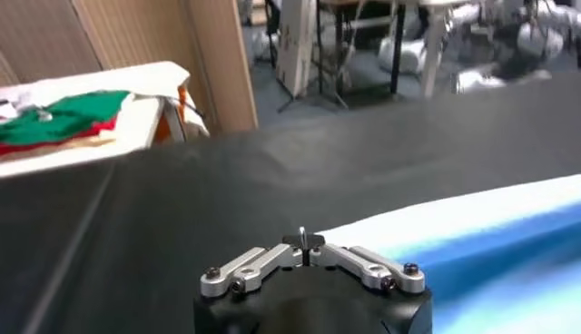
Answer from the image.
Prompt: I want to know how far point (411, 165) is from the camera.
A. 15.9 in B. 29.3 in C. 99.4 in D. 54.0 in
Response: A. 15.9 in

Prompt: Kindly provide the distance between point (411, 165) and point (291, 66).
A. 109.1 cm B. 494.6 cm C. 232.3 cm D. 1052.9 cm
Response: C. 232.3 cm

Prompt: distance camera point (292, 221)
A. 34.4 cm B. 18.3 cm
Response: A. 34.4 cm

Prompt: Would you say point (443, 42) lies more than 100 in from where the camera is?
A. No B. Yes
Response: A. No

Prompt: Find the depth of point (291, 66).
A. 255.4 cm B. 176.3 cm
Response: A. 255.4 cm

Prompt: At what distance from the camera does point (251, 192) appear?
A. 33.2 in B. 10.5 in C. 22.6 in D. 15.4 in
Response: D. 15.4 in

